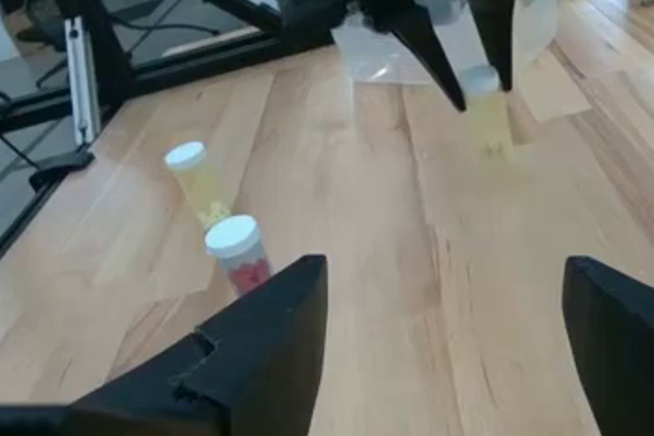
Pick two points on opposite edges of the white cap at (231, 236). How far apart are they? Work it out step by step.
Actual size ≈ 2.5 cm
Endpoints: (207, 249), (255, 225)
Apparent size = √((255 - 207)² + (249 - 225)²) = 54 px
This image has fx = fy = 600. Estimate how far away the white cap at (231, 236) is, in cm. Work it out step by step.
Depth = focal length · actual size / apparent size = 600 · 2.5 / 54 = 27.8 cm
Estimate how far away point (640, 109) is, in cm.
41.7
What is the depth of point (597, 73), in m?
0.481
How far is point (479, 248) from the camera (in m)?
0.335
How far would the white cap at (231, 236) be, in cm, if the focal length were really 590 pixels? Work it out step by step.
Depth = focal length · actual size / apparent size = 590 · 2.5 / 54 = 27.3 cm
